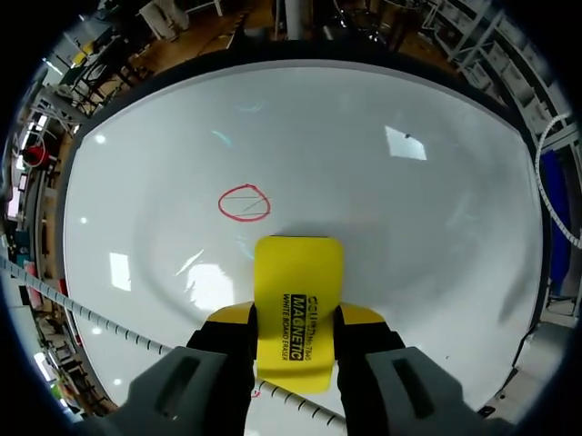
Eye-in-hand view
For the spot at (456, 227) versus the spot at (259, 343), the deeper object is the spot at (456, 227).
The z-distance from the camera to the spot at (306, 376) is 9 cm.
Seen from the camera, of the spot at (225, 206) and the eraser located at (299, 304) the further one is the spot at (225, 206).
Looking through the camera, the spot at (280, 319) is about 9 cm away.
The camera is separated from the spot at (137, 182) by 14 cm.
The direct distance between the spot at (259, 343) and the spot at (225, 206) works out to 9 cm.
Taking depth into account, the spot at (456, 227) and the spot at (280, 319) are 16 cm apart.
